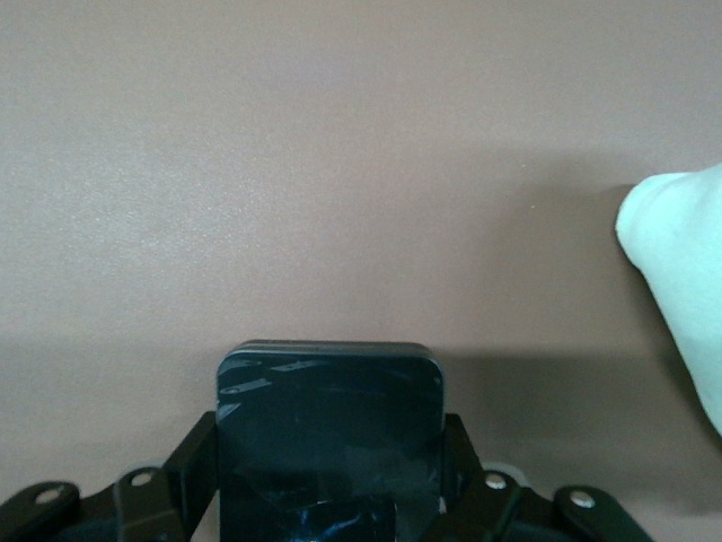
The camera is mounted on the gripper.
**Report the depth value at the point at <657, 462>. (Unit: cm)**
Somewhere near 16.4 cm.

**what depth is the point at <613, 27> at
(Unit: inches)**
Around 6.8 in.

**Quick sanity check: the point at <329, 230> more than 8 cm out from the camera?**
Yes

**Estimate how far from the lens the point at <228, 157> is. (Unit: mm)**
About 163 mm.

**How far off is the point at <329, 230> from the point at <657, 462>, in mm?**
approx 152 mm

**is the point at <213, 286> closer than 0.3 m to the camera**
Yes

